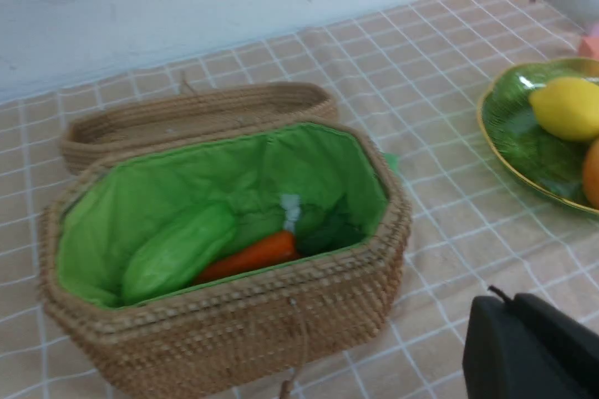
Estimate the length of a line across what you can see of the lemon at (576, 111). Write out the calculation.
Physical span ≈ 7.4 cm
Endpoints: (555, 78), (593, 138)
Span in pixels = sqrt((593 - 555)^2 + (138 - 78)^2) = 71 px
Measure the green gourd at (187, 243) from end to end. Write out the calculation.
Physical span ≈ 12.3 cm
Endpoints: (123, 303), (228, 206)
Span in pixels = sqrt((228 - 123)^2 + (303 - 206)^2) = 143 px
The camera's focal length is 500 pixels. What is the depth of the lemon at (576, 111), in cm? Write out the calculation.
Distance = focal length * physical span / span in pixels = 500 * 7.4 / 71 = 52.1 cm
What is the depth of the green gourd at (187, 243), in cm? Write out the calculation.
Distance = focal length * physical span / span in pixels = 500 * 12.3 / 143 = 43.0 cm
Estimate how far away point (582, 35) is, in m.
0.74
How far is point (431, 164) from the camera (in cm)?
57.5
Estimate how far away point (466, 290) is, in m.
0.47
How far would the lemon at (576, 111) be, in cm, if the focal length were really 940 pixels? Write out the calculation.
Distance = focal length * physical span / span in pixels = 940 * 7.4 / 71 = 98.0 cm
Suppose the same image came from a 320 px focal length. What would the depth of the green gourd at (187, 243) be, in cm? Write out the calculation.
Distance = focal length * physical span / span in pixels = 320 * 12.3 / 143 = 27.5 cm
